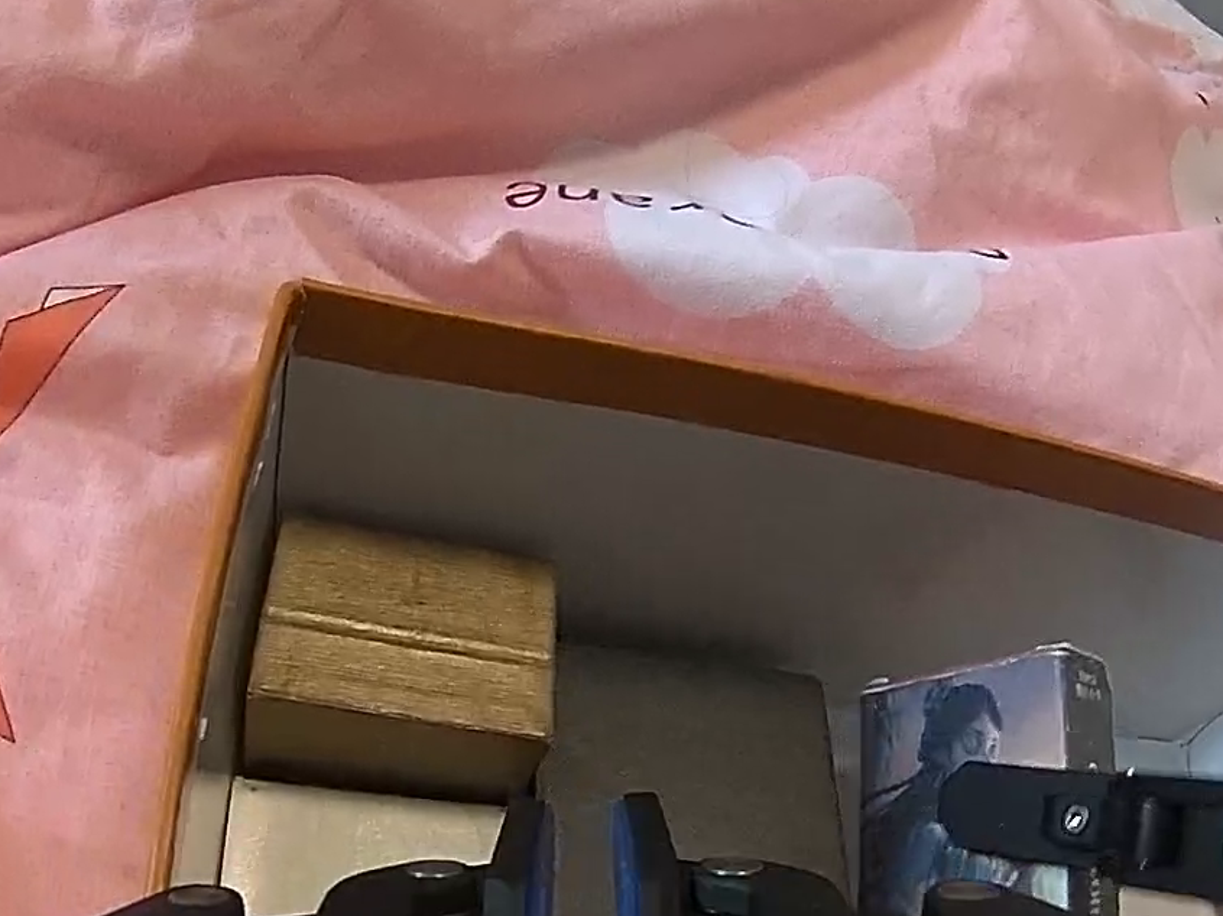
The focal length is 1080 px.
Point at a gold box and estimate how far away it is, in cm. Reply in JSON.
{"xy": [405, 658], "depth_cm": 20.4}
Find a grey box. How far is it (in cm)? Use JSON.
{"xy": [1024, 710], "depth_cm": 21.6}
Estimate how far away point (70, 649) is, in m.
0.225
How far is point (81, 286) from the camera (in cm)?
26.0
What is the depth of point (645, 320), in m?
0.330
